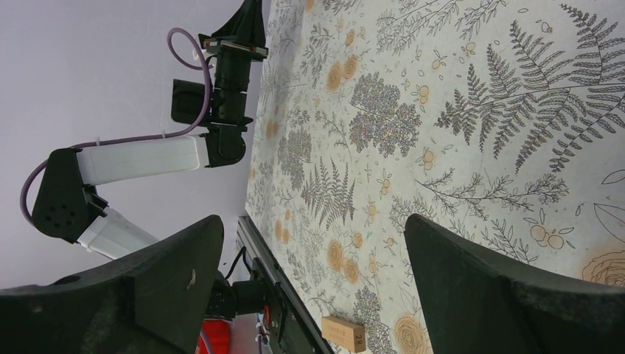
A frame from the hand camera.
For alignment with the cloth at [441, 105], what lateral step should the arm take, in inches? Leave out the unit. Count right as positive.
4.2

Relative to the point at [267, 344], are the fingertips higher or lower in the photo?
higher

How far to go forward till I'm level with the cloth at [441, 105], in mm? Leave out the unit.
137

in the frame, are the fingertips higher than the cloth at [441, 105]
no

